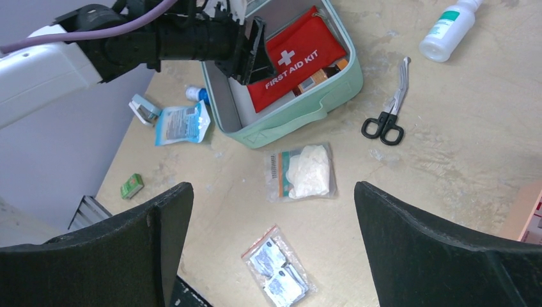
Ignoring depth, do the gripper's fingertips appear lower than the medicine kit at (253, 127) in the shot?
Yes.
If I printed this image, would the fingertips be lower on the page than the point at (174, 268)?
No.
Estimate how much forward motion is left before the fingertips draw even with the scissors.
23.2 cm.
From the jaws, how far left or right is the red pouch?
5.5 cm right.
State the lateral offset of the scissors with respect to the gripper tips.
17.4 cm right.
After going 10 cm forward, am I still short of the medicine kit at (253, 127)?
Yes.
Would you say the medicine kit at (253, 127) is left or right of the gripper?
Left.
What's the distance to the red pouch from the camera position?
50.1 cm.
